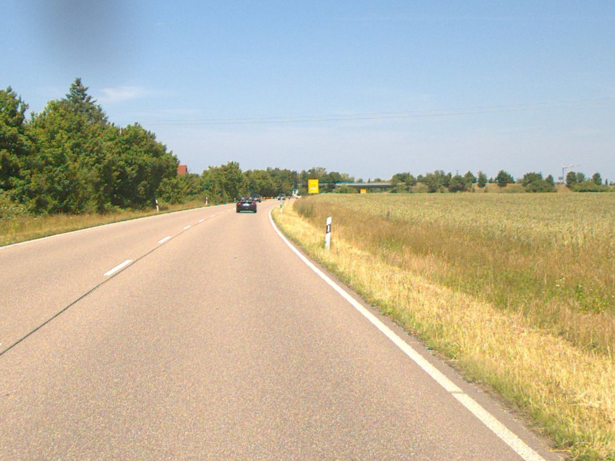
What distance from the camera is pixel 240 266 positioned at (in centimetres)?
1963

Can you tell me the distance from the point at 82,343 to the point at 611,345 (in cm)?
575

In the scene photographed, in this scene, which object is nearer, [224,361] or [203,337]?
[224,361]

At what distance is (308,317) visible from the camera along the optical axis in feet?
38.5

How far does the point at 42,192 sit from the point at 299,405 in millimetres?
42331

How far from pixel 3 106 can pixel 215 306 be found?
3689cm

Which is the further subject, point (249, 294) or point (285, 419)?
point (249, 294)

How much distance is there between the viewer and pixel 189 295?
14.0 m

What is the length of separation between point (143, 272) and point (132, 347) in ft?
29.4

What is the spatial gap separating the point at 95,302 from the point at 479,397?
22.9ft

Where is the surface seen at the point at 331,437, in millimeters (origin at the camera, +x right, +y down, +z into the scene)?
(152, 1266, 5960)

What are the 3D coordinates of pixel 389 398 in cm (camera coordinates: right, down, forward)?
(63, 122, 713)

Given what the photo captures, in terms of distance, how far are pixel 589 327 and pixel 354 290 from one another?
4718 mm

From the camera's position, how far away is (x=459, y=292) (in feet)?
51.7

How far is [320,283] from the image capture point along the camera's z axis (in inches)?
641

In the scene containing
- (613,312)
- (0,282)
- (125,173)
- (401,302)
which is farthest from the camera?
(125,173)

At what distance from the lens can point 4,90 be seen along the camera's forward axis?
47.1m

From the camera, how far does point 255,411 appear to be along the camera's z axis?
259 inches

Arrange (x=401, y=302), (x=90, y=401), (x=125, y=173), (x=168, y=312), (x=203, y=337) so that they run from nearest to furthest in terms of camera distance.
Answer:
(x=90, y=401) → (x=203, y=337) → (x=168, y=312) → (x=401, y=302) → (x=125, y=173)

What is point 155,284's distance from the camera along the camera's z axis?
15.3 meters

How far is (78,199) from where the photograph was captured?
2238 inches

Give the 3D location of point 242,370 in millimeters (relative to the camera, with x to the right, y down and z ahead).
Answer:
(-577, 1184, 8164)

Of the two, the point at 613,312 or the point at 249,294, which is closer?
the point at 613,312
